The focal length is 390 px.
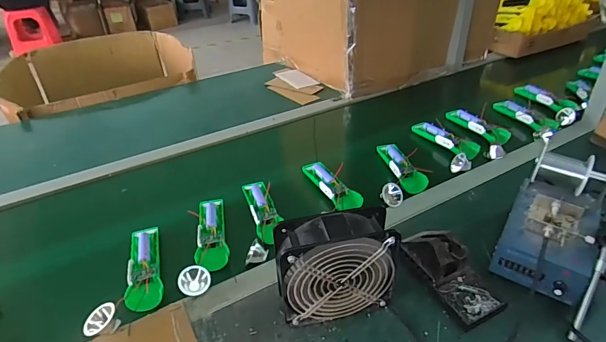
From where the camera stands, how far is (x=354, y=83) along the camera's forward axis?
37.31 inches

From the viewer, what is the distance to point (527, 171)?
1.941 feet

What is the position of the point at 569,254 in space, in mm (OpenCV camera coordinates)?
(331, 103, 489)

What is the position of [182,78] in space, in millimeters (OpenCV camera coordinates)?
(-347, -266, 1130)

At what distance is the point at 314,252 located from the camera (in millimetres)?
444

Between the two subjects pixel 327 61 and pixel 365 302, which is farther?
pixel 327 61

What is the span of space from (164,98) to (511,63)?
0.930m

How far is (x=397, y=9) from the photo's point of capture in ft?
2.849

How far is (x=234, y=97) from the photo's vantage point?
107.8 cm

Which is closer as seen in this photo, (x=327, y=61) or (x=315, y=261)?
(x=315, y=261)

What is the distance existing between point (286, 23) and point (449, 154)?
0.565 meters

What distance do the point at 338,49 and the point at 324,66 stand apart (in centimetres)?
11.7

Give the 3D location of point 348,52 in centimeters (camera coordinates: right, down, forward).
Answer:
(10.3, -26.6, 88.7)

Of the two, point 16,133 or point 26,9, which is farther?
point 26,9

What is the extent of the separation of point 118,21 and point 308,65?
2.020 meters

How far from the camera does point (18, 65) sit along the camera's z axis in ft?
3.845

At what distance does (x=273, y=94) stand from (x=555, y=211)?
2.307ft

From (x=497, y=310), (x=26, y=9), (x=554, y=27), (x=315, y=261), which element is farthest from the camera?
(x=26, y=9)

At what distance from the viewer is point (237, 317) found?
1.755ft

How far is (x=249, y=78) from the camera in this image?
1.103 metres

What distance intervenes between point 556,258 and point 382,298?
22.3 centimetres

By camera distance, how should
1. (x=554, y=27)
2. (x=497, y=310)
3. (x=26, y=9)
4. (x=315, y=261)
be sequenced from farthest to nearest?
1. (x=26, y=9)
2. (x=554, y=27)
3. (x=497, y=310)
4. (x=315, y=261)

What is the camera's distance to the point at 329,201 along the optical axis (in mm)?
709
